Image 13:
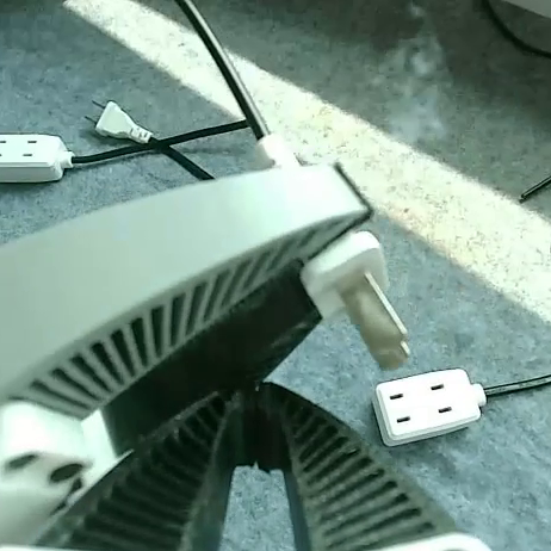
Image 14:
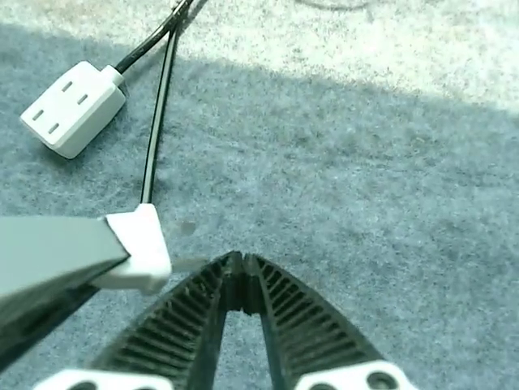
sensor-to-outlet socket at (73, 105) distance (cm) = 19.8
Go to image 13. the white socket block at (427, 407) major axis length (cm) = 5.9
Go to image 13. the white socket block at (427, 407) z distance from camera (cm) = 27.0
